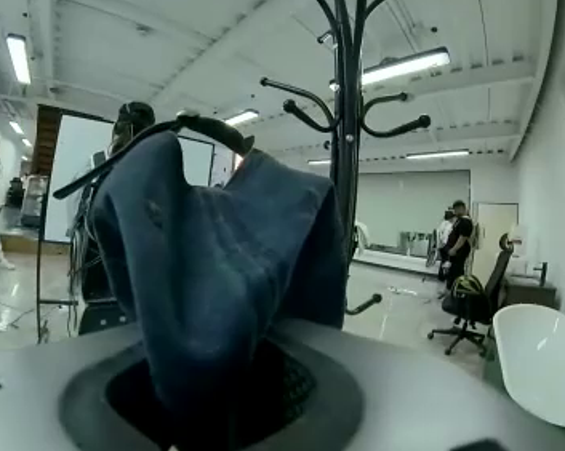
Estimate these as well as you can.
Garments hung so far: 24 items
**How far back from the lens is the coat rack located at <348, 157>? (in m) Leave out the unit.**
0.44

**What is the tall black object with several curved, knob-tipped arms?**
A coat rack

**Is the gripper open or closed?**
The gripper's jaws can't be made out clearly in this photo, so it isn't possible to say whether it is open or closed.

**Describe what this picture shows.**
A dark blue garment hangs in front of the camera beside a black coat stand, in a bright white room with ceiling strip lights, an office chair and people in the background.

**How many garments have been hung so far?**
24 items

